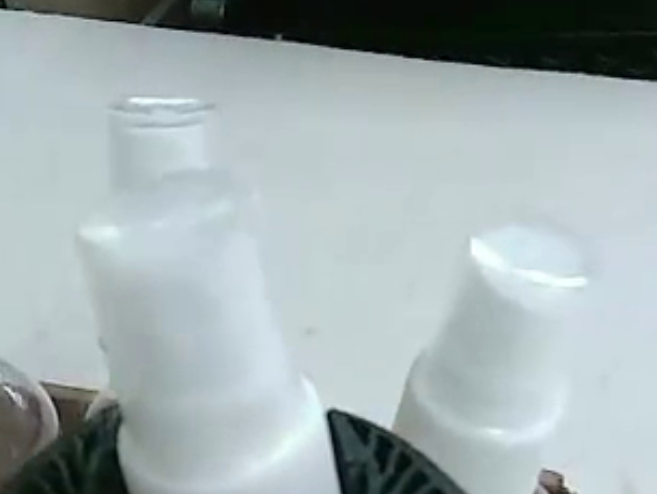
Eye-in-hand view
| closer to viewer the spot at pixel (399, 182) vs the spot at pixel (337, 393) | spot at pixel (337, 393) |
| depth excess of the spot at pixel (82, 33) over the spot at pixel (550, 134) (millimetres) | 90 |
| viewer distance to the spot at pixel (276, 50) (millimetres) | 501 |
| sensor-to-spot at pixel (220, 121) distance (millimetres) | 453 |
| the spot at pixel (296, 141) z distance from camera (millimetres) | 438 |
